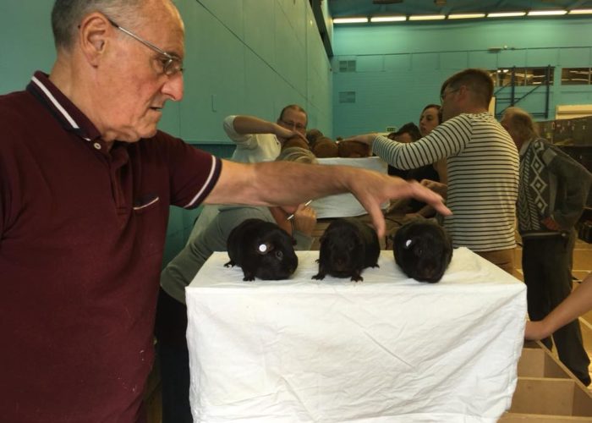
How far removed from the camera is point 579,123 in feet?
24.8

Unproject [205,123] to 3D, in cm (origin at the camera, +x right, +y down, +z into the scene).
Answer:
(-63, -62, 307)

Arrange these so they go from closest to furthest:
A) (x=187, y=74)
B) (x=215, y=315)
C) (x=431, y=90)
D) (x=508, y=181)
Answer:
(x=215, y=315), (x=508, y=181), (x=187, y=74), (x=431, y=90)

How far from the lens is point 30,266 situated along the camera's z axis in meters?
0.79

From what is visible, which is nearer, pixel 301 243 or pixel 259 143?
pixel 301 243

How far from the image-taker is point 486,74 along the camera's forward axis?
2.22 m

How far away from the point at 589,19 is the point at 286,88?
555 inches

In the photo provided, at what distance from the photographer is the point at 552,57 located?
1559 centimetres

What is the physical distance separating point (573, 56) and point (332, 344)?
60.4 ft

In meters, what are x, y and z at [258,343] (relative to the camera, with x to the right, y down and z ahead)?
(-0.09, 0.32, 1.07)

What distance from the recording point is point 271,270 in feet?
3.61

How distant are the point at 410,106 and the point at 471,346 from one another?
16.2 meters

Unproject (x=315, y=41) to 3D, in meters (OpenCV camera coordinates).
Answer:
(0.51, -4.38, 11.31)

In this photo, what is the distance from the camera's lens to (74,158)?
2.78 ft

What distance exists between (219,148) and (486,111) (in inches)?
81.8

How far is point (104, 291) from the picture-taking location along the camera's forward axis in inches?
34.7

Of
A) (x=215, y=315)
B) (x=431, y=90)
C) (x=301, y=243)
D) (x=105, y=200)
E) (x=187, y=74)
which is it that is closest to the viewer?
(x=105, y=200)

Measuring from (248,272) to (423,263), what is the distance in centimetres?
43

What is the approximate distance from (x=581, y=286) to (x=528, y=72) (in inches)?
672

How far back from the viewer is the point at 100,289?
871 mm

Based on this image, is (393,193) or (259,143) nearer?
(393,193)

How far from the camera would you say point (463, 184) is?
6.81ft

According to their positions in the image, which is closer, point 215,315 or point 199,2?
point 215,315
